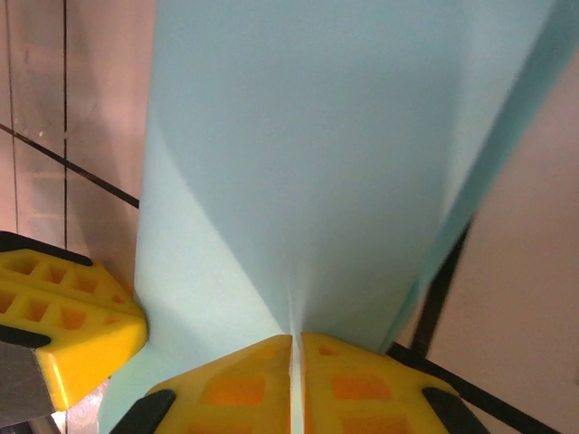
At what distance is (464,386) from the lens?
0.230 feet

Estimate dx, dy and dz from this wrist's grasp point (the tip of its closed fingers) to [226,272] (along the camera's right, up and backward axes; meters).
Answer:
(-0.021, 0.019, -0.017)

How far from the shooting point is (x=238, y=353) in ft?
0.259

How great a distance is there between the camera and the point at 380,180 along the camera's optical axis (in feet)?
0.242

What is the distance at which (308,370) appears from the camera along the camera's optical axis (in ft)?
0.231

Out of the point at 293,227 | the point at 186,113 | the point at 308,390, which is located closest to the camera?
the point at 308,390

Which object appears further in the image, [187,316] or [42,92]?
[42,92]

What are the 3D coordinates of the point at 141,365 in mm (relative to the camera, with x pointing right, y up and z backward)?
(-66, -65, -159)

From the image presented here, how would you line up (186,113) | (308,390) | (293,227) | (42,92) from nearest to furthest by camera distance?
(308,390)
(293,227)
(186,113)
(42,92)

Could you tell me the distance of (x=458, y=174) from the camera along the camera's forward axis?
0.212ft

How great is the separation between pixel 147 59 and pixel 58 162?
0.109 meters

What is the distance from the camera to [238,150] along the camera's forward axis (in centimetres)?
9.9

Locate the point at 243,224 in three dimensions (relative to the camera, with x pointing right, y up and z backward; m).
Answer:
(-0.013, -0.001, -0.102)

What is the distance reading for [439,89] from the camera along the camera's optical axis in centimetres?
6.4

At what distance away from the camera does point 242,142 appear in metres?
0.098

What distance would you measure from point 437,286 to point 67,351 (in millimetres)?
122

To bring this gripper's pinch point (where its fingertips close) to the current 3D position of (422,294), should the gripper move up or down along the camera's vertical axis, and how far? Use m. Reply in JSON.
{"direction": "up", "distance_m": 0.019}

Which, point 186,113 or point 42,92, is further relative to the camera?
point 42,92

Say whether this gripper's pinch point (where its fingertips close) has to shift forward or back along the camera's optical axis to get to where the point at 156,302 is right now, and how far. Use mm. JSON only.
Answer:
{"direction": "forward", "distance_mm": 49}

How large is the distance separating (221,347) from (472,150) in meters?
0.095

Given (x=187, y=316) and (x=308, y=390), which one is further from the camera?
(x=187, y=316)

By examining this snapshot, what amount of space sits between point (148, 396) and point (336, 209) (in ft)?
0.173

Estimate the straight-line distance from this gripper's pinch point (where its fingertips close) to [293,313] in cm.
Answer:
1.0

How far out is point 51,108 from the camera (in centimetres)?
19.9

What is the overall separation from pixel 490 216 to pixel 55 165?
22.3 centimetres

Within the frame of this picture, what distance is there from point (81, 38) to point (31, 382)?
5.76 inches

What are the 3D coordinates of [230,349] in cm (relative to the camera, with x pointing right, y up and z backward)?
(-1.9, -4.1, -11.5)
